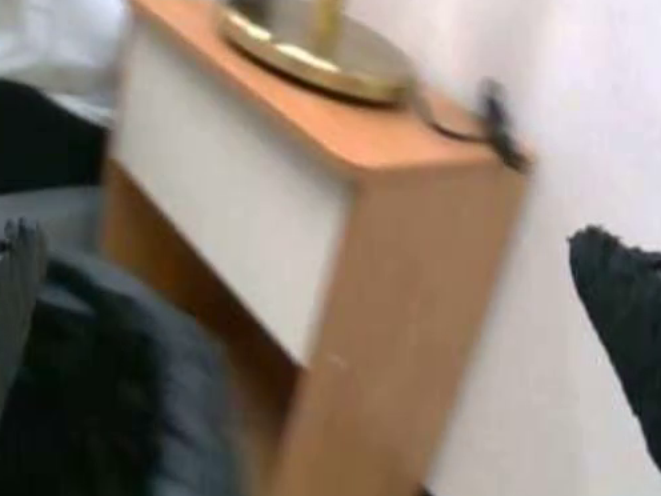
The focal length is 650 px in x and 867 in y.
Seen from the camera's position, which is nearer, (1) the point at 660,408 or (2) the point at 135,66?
(1) the point at 660,408

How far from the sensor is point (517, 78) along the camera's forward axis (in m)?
0.819

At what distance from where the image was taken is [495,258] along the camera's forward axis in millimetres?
805

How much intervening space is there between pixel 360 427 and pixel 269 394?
24.9 cm

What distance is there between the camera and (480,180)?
0.707 m

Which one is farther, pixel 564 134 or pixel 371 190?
pixel 564 134

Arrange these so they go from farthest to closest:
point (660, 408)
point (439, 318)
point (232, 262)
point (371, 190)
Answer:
1. point (439, 318)
2. point (232, 262)
3. point (371, 190)
4. point (660, 408)

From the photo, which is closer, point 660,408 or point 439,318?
point 660,408

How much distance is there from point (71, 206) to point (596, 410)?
0.700 metres

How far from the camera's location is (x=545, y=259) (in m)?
0.809

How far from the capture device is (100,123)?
0.845m

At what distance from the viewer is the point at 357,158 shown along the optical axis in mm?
563

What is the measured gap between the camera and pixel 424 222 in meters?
0.655

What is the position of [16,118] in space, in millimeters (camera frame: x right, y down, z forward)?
(-400, -125, 790)

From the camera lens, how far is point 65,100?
2.637 feet

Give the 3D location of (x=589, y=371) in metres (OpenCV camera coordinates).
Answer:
(0.295, 0.106, 0.781)

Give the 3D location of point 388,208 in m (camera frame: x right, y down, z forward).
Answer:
(0.051, -0.027, 0.601)

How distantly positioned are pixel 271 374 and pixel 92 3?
46.4cm

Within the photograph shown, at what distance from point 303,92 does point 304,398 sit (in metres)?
0.226

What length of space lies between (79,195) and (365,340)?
473 millimetres

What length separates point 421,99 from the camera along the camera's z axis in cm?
78.5

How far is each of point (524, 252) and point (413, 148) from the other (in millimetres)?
256

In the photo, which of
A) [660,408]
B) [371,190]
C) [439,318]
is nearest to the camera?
[660,408]
